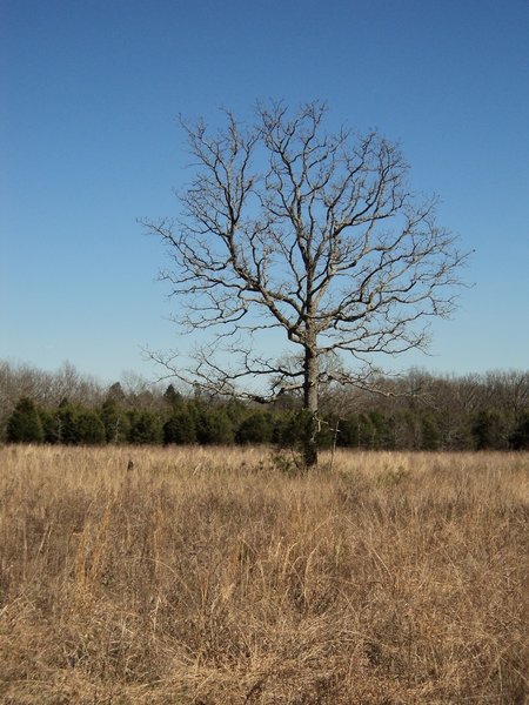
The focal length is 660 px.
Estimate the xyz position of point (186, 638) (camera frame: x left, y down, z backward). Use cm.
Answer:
(39, 141, -325)

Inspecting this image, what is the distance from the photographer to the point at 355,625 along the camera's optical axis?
340 centimetres

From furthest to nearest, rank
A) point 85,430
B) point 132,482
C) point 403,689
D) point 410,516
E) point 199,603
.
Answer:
point 85,430 > point 132,482 > point 410,516 > point 199,603 > point 403,689

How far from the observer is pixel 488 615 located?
3535 millimetres

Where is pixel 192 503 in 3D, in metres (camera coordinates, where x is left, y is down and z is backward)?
(0.76, 1.58, -6.89)

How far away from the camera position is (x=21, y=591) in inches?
142

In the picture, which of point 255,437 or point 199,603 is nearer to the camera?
point 199,603

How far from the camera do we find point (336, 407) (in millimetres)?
15055

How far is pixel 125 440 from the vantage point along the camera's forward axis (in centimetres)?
3225

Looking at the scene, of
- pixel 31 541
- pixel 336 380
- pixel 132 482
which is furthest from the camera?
pixel 336 380

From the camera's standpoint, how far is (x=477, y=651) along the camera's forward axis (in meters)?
3.21

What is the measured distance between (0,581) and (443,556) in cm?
294

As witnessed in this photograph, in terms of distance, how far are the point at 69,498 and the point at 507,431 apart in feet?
104

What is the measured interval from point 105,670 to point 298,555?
77.1 inches

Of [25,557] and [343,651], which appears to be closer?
[343,651]

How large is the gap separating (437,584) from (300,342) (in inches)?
416

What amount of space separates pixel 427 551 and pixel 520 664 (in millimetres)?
1777

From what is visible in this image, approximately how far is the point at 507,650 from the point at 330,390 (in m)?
12.7

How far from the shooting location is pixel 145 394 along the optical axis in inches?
2397

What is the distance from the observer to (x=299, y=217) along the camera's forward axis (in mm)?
14875

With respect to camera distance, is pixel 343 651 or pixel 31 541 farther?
pixel 31 541

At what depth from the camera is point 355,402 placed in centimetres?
1491

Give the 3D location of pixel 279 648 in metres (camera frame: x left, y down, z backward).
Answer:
(-0.07, 1.39, -3.10)
